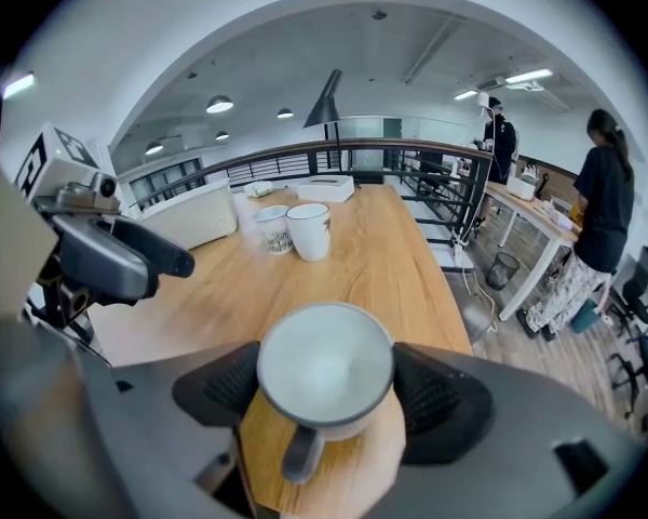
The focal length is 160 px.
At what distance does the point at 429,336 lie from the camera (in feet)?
0.564

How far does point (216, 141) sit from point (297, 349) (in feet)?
24.185

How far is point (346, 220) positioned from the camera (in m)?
0.453

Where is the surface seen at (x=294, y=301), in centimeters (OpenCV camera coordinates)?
(-4.6, 6.4, 24.3)

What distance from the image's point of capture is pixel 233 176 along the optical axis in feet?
19.075

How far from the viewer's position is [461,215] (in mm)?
1128

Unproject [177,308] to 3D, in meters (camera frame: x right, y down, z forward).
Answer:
(-0.282, 0.093, 0.243)

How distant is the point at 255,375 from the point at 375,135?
685.4cm

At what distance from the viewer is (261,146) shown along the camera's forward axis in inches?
202.19

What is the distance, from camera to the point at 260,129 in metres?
4.693

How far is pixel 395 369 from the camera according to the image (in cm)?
7.3

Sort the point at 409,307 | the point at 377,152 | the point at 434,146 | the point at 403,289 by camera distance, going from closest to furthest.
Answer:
the point at 409,307 → the point at 403,289 → the point at 434,146 → the point at 377,152

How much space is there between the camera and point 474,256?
136.7 centimetres

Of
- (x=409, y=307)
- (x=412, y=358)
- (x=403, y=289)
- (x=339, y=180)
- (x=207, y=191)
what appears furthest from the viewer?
(x=339, y=180)

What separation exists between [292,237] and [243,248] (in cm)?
17.2

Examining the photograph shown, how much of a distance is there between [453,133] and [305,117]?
498.7 centimetres

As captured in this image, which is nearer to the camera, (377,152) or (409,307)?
(409,307)

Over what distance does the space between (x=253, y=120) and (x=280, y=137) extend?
1.146m

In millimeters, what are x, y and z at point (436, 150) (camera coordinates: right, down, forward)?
(744, -725, 833)

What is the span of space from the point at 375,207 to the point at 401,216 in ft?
0.337

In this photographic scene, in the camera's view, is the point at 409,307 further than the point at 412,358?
Yes

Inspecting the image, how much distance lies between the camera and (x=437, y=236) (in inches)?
59.08
